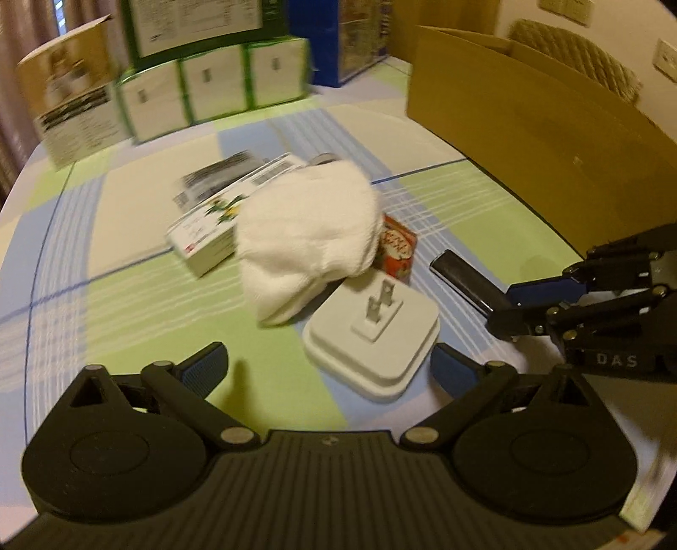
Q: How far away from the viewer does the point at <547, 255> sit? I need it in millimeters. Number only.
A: 232
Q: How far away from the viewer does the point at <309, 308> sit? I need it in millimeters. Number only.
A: 200
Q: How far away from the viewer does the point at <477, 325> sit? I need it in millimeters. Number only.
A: 191
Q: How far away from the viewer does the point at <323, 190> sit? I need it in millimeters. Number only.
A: 180
